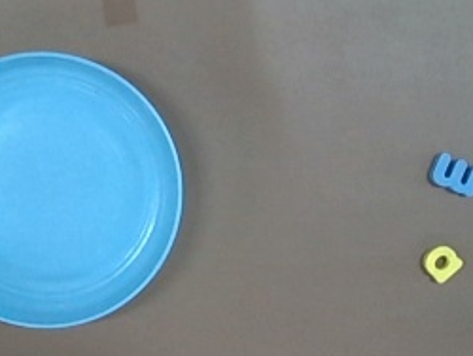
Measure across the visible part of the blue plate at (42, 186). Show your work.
True size ~ 19.9 cm
Edges: (43, 53), (43, 328)
Size in pixels = 328 - 53 = 275 px
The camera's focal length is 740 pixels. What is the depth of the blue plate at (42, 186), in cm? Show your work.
Depth = focal length * true size / size in pixels = 740 * 19.9 / 275 = 53.5 cm
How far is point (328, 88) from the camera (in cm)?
54.5
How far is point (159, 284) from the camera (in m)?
0.562
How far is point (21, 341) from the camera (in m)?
0.565
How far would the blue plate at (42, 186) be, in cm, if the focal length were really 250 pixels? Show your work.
Depth = focal length * true size / size in pixels = 250 * 19.9 / 275 = 18.1 cm
